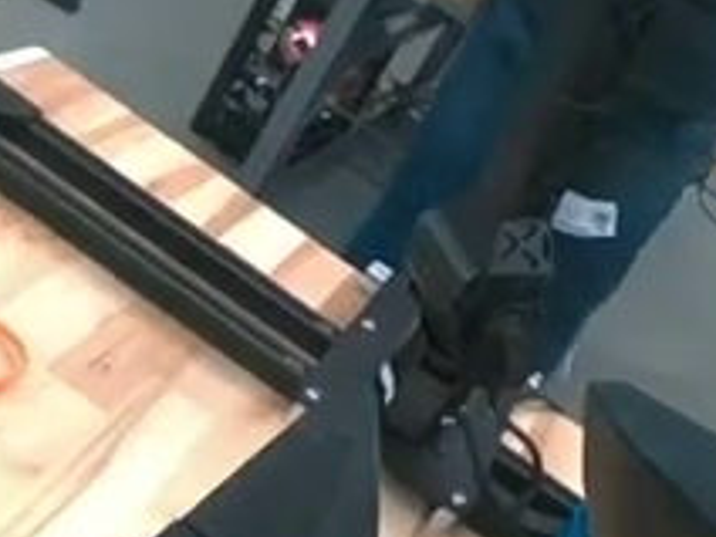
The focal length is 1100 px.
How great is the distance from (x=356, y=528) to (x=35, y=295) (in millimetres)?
603

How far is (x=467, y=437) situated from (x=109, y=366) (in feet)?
0.707

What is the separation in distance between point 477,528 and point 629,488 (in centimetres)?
61.0

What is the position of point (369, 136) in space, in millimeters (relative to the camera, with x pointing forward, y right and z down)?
(2875, 33, -348)

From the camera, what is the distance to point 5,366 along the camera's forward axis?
0.595 metres

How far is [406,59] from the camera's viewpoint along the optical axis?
306.0 centimetres

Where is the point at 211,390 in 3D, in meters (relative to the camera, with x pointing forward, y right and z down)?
(0.665, -0.088, 0.073)

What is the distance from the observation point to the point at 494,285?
620 millimetres

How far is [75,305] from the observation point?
0.663 meters

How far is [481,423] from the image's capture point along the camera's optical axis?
26.63 inches

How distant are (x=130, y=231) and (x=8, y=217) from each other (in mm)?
78

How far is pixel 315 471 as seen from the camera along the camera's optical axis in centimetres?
8.4

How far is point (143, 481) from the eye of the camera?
578mm

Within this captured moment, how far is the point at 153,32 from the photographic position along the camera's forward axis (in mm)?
3162

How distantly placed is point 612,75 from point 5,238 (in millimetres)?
378

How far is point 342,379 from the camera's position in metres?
0.689

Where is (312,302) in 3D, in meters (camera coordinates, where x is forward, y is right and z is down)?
(0.786, -0.032, 0.024)
